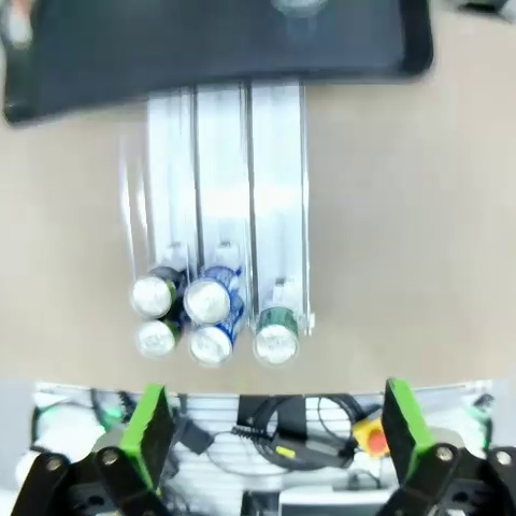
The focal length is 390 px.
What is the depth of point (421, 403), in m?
0.762
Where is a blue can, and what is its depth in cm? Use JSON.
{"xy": [206, 296], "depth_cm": 42.1}
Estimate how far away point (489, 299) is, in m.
0.559
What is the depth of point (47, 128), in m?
0.513
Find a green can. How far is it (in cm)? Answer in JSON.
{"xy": [276, 343], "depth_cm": 42.9}
